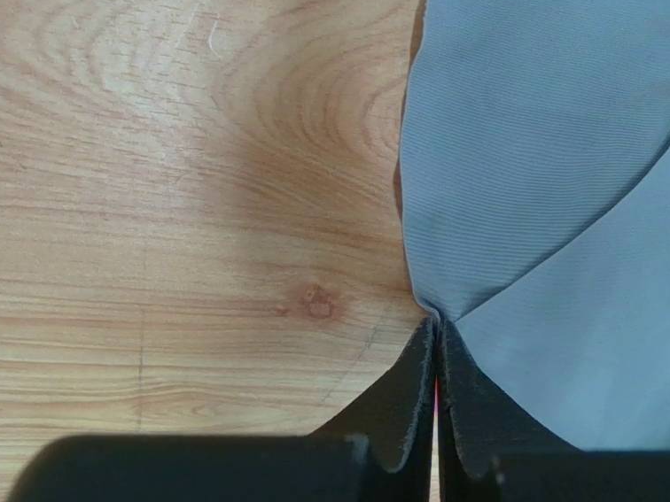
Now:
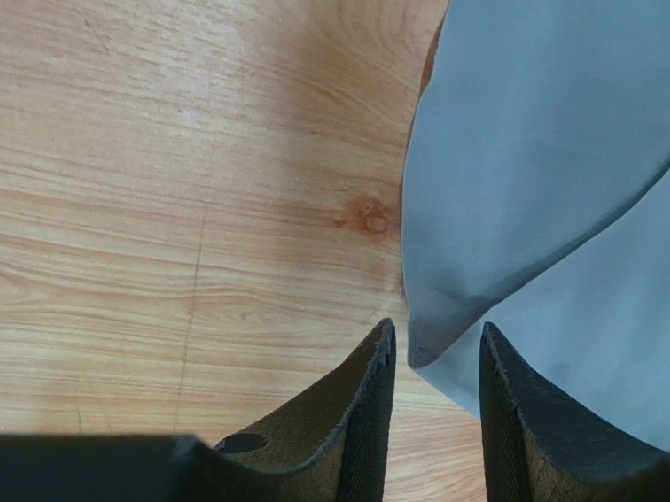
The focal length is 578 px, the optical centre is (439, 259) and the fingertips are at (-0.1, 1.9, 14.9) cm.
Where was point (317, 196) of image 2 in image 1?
[257, 288]
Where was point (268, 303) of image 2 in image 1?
[219, 395]
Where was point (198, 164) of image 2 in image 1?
[130, 268]
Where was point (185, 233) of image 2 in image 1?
[125, 336]
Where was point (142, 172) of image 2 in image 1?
[73, 281]
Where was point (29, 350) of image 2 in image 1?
out of view
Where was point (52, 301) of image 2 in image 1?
out of view
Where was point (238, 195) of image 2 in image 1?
[176, 294]
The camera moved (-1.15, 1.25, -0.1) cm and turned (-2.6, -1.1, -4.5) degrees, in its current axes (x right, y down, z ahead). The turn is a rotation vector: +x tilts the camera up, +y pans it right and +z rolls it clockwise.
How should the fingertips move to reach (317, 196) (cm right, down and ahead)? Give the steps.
Match in image 1: (257, 288)
Lens distortion: small
With the camera's turn undone = (257, 288) rotated by (2.6, 1.1, 4.5) degrees = (269, 248)
Shift in y = 248 − 196 = 52 px
Pixels from centre = 248 − 259 = -11 px
Depth = (focal length × move down − pixels from centre × move ahead) ÷ shift = (578 × 1.25 − (-11) × (-0.1)) ÷ 52 = (722.5 − 1.1) ÷ 52 = 721.4 ÷ 52 = 13.9 cm
Right of the camera = (x − centre x) × depth ÷ focal length = (317 − 439) × 13.9 ÷ 578 = -2.9 cm
Down from the camera = (y − centre y) × depth ÷ focal length = (196 − 259) × 13.9 ÷ 578 = -1.5 cm
Offset = (right, down, depth) − fingertips = (-2.9, -1.5, 13.9) − (-0.1, 1.9, 14.9) = (-2.8, -3.4, -1.0) cm
Would the fingertips close on that exact spot? no
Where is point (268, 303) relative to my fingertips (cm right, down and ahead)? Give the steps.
Match in image 1: (219, 395)
Lens distortion: small
With the camera's turn undone = (219, 395) rotated by (2.6, 1.1, 4.5) degrees = (225, 350)
Shift in y = 350 − 303 = 47 px
Pixels from centre = 350 − 259 = 91 px
Depth = (focal length × move down − pixels from centre × move ahead) ÷ shift = (578 × 1.25 − 91 × (-0.1)) ÷ 47 = (722.5 − (-9.1)) ÷ 47 = 731.6 ÷ 47 = 15.6 cm
Right of the camera = (x − centre x) × depth ÷ focal length = (268 − 439) × 15.6 ÷ 578 = -4.6 cm
Down from the camera = (y − centre y) × depth ÷ focal length = (303 − 259) × 15.6 ÷ 578 = 1.2 cm
Offset = (right, down, depth) − fingertips = (-4.6, 1.2, 15.6) − (-0.1, 1.9, 14.9) = (-4.5, -0.7, 0.7) cm
Would the fingertips close on that exact spot? maybe
